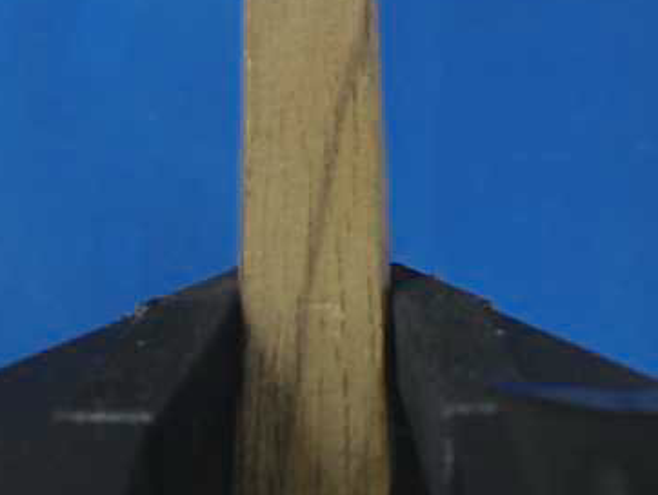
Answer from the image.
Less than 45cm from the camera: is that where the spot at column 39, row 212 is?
Yes

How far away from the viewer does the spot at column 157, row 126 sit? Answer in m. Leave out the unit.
0.333

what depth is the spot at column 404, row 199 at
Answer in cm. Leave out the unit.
31.7

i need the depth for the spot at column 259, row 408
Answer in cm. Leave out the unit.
12.8

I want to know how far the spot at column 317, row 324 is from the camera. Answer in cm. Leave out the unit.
13.0

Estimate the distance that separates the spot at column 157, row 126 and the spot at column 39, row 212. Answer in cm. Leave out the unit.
4.1

